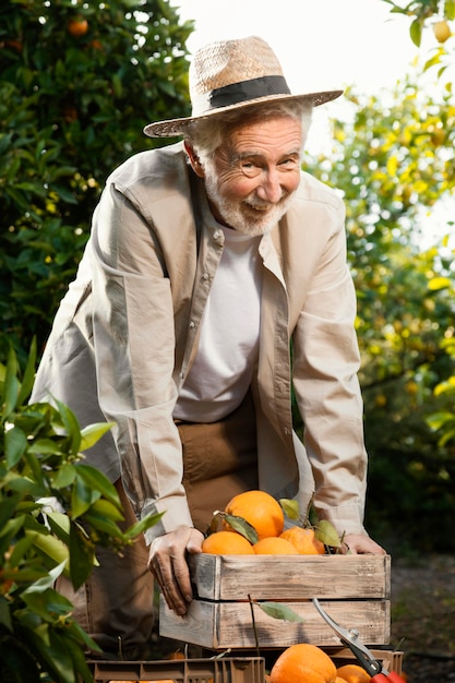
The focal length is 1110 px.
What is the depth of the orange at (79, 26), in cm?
412.9
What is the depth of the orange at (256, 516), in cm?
241.0
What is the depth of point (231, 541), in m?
2.260
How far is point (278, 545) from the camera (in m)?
2.305
